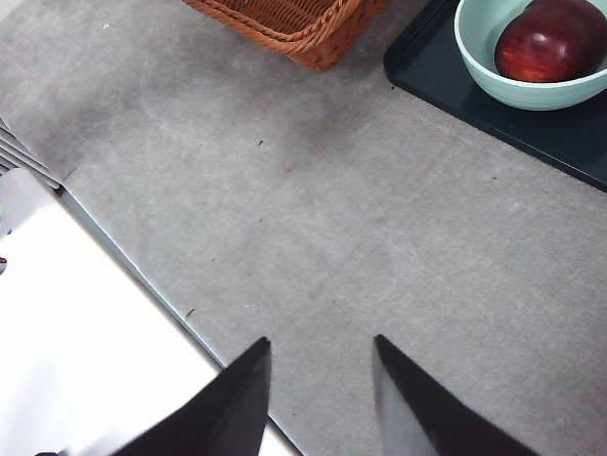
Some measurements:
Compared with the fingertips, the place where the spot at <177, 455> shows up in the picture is lower.
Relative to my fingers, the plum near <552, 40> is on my right.
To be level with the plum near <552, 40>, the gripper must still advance 21 centimeters.
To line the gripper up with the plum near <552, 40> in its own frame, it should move 14 centimeters to the right and 8 centimeters up.
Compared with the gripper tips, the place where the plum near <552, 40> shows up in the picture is higher.
